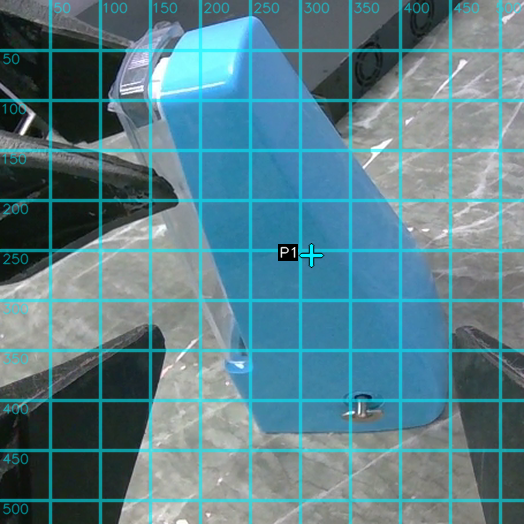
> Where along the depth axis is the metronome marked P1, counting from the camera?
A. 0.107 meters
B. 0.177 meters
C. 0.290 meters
B. 0.177 meters
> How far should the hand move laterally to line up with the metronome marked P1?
0.001 meters to the right
